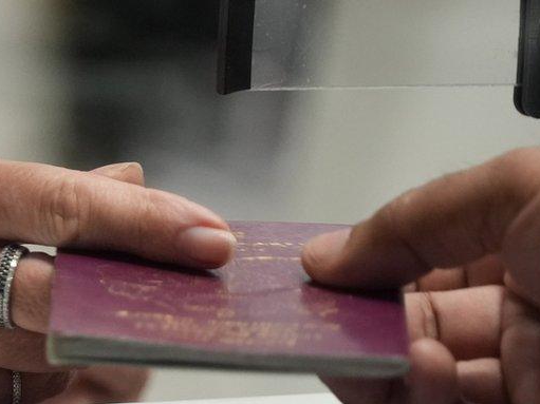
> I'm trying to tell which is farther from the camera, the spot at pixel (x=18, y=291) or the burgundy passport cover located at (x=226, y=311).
The spot at pixel (x=18, y=291)
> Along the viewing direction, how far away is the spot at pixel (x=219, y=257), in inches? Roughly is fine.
18 inches
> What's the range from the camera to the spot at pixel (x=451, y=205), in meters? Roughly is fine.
0.43 meters
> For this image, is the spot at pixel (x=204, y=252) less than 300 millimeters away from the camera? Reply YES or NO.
NO
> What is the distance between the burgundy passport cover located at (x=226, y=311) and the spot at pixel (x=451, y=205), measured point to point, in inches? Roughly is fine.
3 inches
